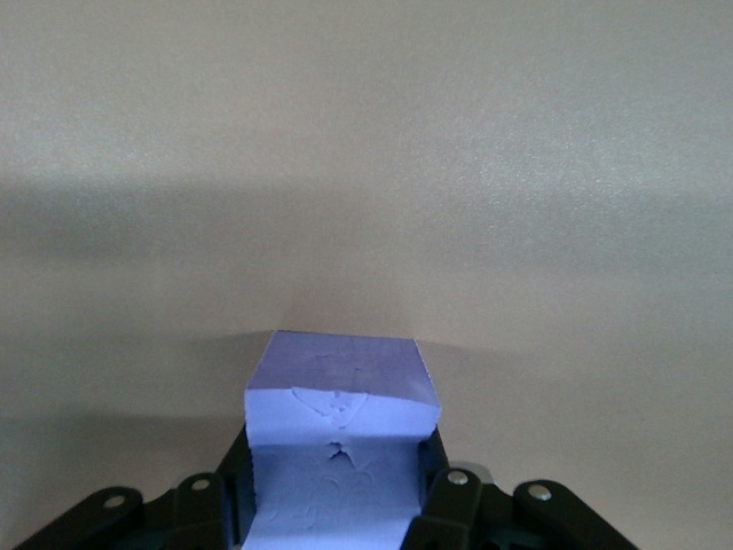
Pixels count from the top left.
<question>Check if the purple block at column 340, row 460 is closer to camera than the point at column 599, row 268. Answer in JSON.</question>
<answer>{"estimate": true}</answer>
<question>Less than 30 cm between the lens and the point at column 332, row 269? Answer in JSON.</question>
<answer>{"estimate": true}</answer>
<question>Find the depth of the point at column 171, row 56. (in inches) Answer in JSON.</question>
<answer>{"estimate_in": 6.6}</answer>
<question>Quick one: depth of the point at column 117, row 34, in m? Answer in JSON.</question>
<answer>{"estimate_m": 0.167}</answer>
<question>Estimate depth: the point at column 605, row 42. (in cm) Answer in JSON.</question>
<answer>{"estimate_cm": 17.1}</answer>
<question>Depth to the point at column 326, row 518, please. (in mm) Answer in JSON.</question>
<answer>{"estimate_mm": 137}</answer>
